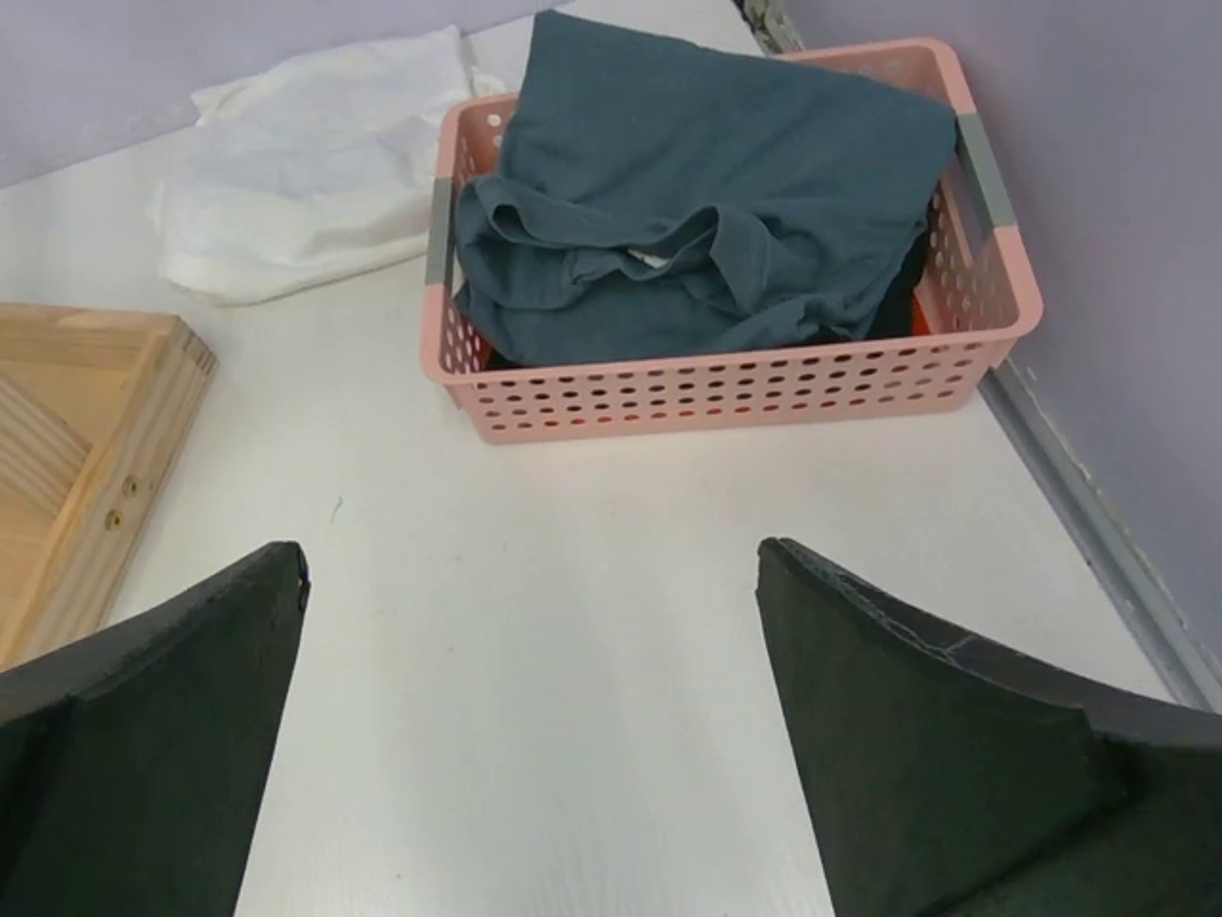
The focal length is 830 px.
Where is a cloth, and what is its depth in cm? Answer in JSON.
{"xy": [692, 220], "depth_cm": 40.6}
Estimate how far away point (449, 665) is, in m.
0.429
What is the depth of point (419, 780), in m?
0.404
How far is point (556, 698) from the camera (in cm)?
41.2
